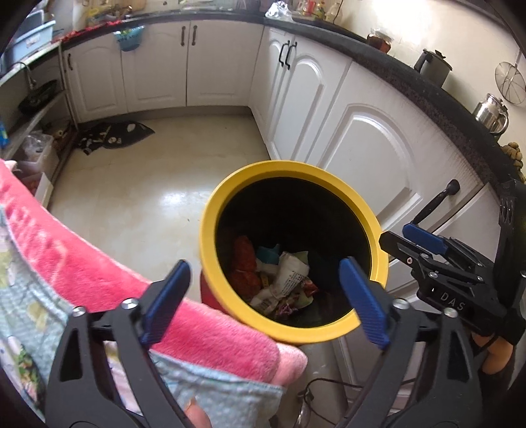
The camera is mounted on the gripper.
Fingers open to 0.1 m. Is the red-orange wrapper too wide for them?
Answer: no
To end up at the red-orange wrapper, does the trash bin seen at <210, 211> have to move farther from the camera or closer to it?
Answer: farther
